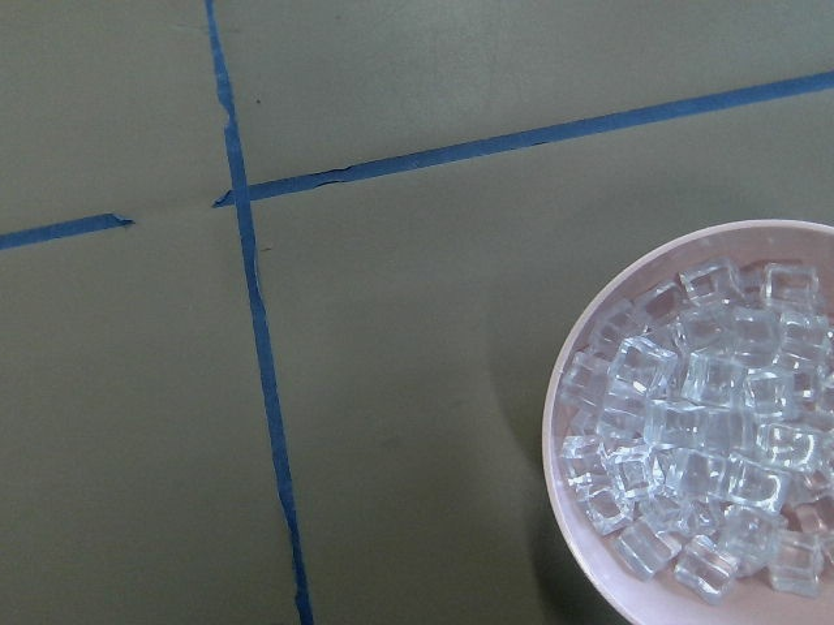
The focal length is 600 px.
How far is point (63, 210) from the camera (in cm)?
39.8
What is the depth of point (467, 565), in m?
0.368
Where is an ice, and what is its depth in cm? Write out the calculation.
Position in the image: (705, 569)
Endpoints: (693, 588), (721, 549)
Apparent size = sqrt((721 - 693)^2 + (588 - 549)^2) = 48 px
Actual size ≈ 2.5 cm
Distance = focal length * actual size / apparent size = 600 * 2.5 / 48 = 31.2 cm
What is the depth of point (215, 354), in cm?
38.6
